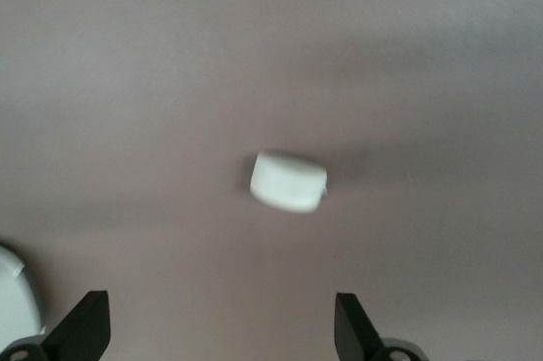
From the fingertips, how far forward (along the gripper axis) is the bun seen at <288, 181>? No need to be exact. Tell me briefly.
Roughly 16 cm.
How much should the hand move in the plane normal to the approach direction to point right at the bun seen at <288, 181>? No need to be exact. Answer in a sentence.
Move 5 cm right and 4 cm up.
